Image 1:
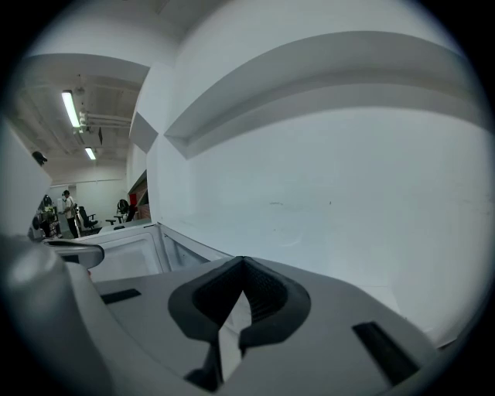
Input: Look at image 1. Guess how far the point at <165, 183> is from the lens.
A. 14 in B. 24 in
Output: B
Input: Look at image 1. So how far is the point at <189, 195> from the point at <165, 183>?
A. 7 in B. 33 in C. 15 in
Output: A
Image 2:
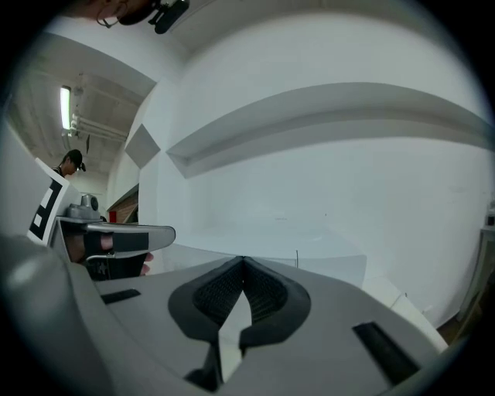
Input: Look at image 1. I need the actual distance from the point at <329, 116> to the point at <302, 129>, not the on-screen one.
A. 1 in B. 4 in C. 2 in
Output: B
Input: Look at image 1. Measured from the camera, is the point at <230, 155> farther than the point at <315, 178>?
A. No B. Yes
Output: B
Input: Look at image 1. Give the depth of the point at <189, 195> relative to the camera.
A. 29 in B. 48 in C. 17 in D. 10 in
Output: A
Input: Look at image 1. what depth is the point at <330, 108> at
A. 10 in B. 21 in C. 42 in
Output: A
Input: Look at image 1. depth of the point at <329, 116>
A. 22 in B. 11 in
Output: B
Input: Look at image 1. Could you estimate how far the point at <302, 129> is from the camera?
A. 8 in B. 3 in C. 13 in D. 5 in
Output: C
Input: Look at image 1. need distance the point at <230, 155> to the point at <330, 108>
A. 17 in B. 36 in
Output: A
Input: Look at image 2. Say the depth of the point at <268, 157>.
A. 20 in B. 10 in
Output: A
